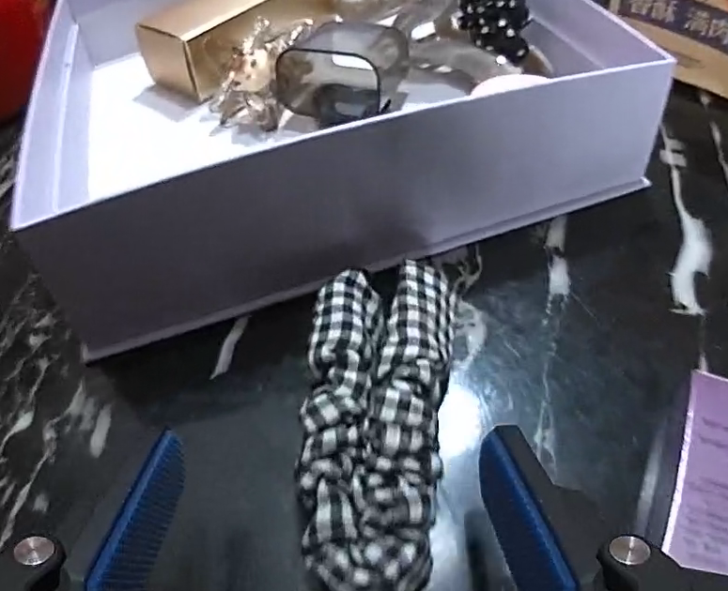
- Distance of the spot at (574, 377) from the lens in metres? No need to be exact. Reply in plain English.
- Its depth is about 0.16 metres.
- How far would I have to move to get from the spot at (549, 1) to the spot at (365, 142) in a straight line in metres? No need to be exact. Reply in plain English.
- Roughly 0.14 metres in a straight line.
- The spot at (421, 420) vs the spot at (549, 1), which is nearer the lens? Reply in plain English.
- It's the spot at (421, 420).
